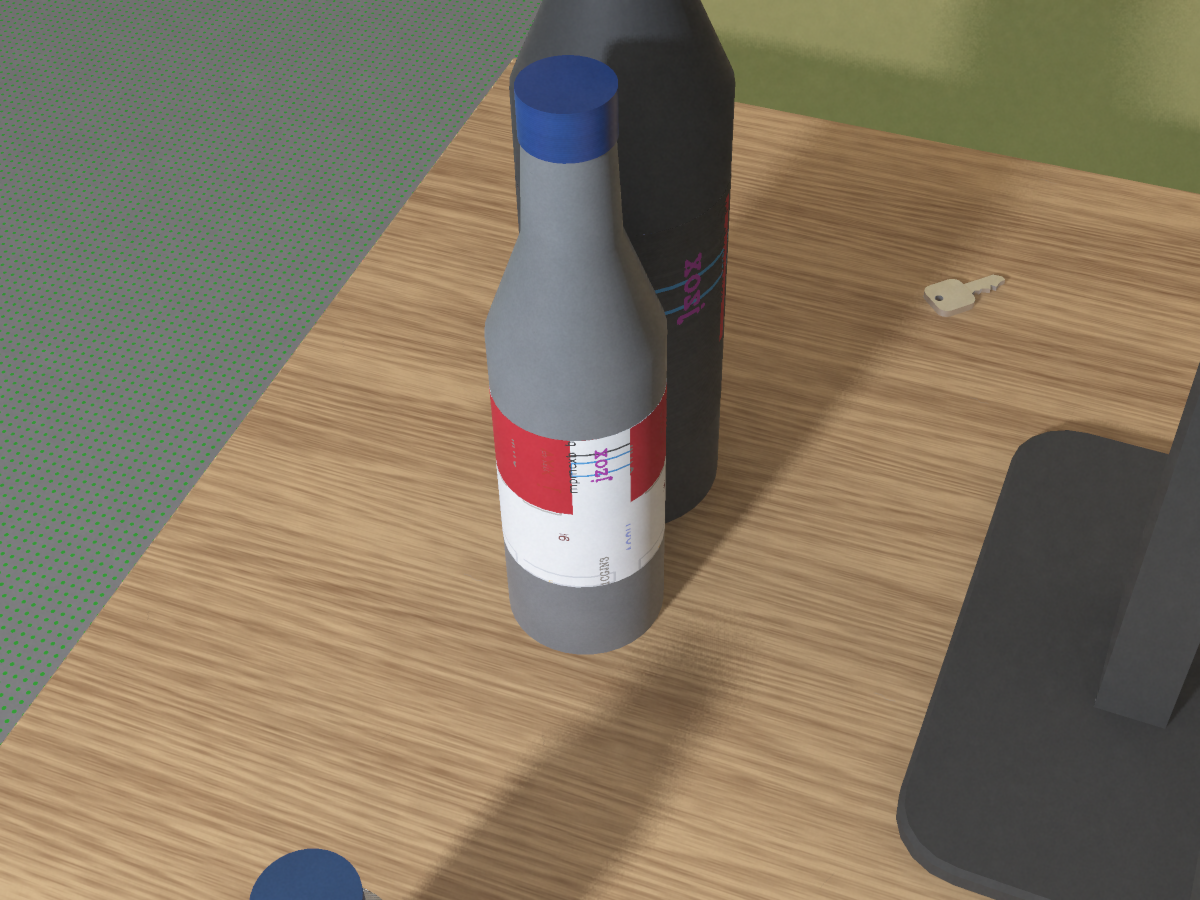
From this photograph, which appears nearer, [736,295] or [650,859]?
[650,859]

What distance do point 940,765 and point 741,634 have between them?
9.2cm

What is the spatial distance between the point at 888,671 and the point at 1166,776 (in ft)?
0.337

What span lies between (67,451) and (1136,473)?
4.272 ft

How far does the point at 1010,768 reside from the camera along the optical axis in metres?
0.567

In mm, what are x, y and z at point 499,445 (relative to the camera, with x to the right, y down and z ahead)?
(-34, -2, 559)

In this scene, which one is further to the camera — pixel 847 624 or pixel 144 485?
pixel 144 485

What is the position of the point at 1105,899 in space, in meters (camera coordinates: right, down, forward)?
(0.164, 0.146, 0.532)

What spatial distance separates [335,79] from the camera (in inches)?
85.86

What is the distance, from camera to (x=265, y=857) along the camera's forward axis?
1.835 ft

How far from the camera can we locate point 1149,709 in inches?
22.55

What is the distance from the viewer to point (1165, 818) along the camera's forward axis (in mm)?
552

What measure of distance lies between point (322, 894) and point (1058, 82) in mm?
762

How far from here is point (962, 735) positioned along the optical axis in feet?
1.891

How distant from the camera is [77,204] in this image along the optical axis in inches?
78.85

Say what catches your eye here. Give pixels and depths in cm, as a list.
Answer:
- key (958,294): 74.9 cm

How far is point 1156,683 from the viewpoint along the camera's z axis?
22.14 inches

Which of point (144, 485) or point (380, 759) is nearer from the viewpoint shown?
point (380, 759)
